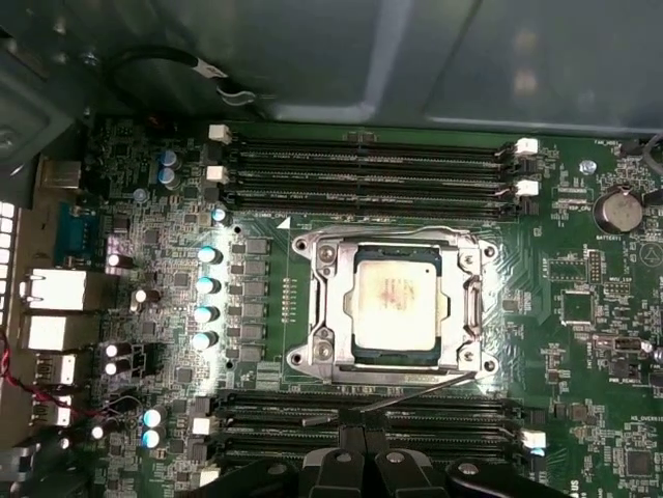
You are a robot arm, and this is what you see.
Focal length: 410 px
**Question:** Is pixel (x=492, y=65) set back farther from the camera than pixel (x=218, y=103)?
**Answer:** No.

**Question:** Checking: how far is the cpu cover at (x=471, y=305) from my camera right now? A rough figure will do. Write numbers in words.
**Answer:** Eight inches.

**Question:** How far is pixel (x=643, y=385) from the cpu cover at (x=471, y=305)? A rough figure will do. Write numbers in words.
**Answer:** Four inches.

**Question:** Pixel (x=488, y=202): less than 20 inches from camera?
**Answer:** Yes.

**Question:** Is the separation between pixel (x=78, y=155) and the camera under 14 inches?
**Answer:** Yes.

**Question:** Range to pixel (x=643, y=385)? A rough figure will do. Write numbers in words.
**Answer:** Eight inches.

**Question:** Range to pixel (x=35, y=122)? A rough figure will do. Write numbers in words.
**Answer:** Six inches.

